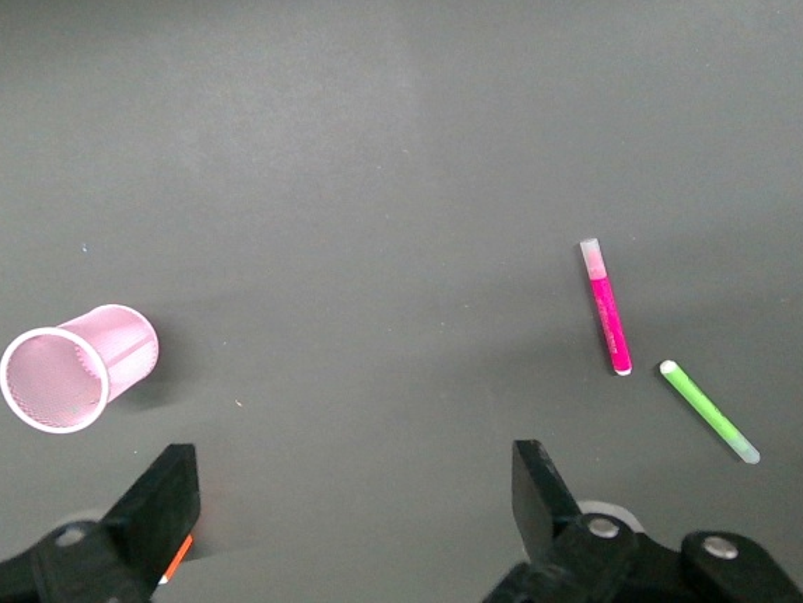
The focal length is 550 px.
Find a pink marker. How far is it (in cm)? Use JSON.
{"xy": [603, 293], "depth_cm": 49.5}
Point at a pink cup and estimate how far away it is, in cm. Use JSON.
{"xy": [60, 372], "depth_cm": 49.2}
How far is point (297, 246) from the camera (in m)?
0.51
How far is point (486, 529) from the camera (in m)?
0.55
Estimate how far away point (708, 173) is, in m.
0.48
